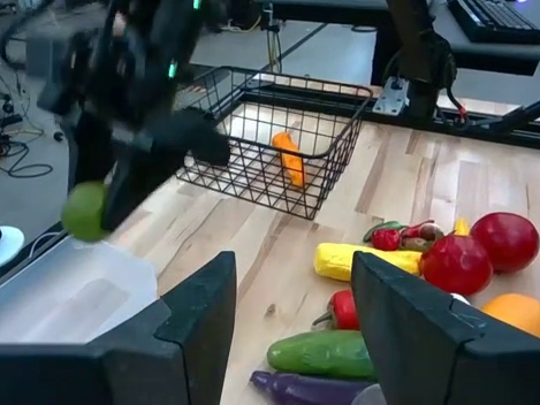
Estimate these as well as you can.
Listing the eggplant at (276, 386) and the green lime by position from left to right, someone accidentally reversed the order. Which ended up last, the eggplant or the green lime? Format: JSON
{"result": "the green lime"}

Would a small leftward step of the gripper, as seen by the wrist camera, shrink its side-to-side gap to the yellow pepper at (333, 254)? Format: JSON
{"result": "no"}

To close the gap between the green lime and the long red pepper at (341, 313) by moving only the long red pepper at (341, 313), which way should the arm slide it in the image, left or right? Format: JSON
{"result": "left"}

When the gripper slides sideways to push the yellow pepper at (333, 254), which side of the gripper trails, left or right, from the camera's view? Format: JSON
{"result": "left"}

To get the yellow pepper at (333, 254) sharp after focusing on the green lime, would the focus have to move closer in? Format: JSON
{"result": "no"}

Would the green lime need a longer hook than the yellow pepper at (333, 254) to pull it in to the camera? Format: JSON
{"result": "no"}

